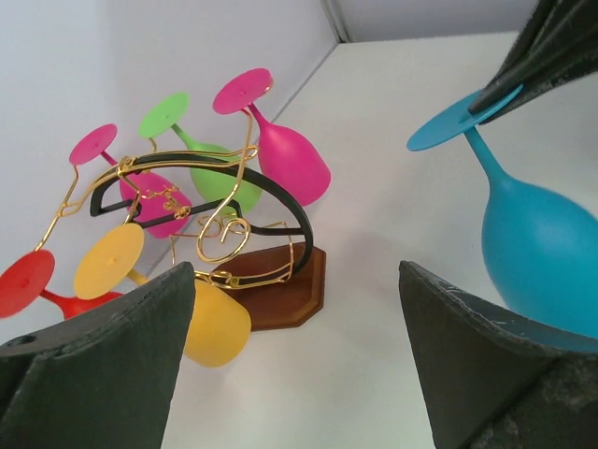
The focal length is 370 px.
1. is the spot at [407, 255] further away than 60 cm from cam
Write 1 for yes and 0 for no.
0
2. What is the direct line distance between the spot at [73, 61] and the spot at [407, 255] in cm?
59.1 cm
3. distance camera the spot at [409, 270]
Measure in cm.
13.5 cm
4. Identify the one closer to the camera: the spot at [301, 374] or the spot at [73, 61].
The spot at [301, 374]
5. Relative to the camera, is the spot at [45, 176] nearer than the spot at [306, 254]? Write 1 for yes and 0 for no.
0
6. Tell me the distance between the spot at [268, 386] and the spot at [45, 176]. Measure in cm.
48.5 cm
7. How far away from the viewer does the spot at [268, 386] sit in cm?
47.6 cm
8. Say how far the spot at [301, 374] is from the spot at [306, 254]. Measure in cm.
15.3 cm
